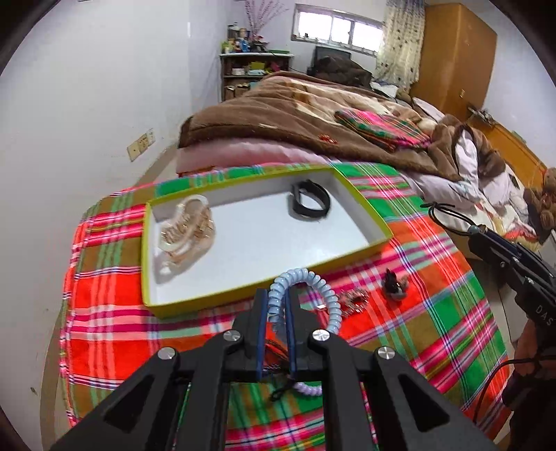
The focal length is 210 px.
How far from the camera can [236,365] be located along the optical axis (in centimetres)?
6.7

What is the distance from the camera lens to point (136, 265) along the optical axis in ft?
0.706

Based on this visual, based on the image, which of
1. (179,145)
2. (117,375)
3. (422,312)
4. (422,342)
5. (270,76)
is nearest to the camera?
(117,375)

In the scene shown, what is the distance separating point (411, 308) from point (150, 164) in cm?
136.5

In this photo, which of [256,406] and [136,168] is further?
[136,168]

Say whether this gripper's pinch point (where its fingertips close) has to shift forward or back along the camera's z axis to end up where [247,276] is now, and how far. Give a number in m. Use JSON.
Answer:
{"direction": "forward", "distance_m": 0.091}

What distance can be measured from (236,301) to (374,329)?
0.145 metres

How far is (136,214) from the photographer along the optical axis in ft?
0.872

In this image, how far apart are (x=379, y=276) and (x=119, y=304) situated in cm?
30.1

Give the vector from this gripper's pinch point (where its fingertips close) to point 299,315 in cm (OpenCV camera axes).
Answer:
(1.2, 0.2, -3.5)

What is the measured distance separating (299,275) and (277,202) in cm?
17.8

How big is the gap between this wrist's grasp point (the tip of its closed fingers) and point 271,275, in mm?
94

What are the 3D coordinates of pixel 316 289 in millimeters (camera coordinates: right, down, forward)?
(29, 35, 141)

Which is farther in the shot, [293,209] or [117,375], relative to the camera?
[293,209]

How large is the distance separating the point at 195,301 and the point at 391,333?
0.652ft

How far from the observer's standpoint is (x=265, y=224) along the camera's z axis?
269mm

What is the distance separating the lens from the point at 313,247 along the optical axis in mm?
252

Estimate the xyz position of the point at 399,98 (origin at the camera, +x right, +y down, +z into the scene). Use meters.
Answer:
(1.393, -1.569, 1.706)

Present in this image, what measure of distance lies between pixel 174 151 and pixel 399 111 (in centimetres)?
148.6

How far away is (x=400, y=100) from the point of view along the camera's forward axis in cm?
170.8

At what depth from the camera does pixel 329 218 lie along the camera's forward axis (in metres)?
0.284

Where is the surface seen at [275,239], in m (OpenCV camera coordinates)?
(0.001, 0.001, 0.256)

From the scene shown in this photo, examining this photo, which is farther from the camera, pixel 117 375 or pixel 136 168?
pixel 136 168

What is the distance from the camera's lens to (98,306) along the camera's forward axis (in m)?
0.170

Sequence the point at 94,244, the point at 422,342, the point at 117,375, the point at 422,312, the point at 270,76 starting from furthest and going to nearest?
1. the point at 270,76
2. the point at 94,244
3. the point at 422,312
4. the point at 422,342
5. the point at 117,375

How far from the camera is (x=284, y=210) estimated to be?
288 millimetres

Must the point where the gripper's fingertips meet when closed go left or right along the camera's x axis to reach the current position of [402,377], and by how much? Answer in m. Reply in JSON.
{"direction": "right", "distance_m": 0.043}
